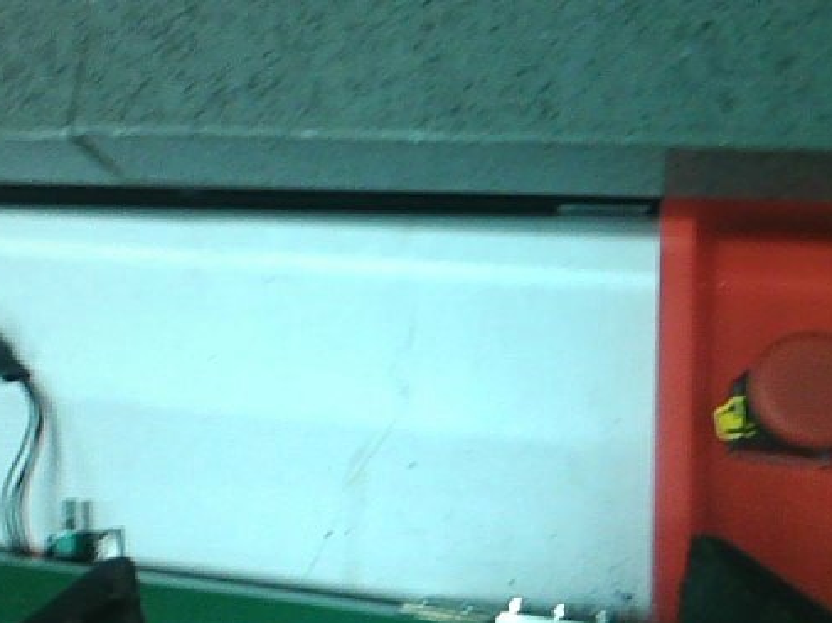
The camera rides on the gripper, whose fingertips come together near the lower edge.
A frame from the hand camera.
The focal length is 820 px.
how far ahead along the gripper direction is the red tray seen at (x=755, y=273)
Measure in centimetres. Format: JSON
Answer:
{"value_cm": 23.3}
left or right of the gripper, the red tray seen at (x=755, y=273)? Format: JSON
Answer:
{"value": "right"}
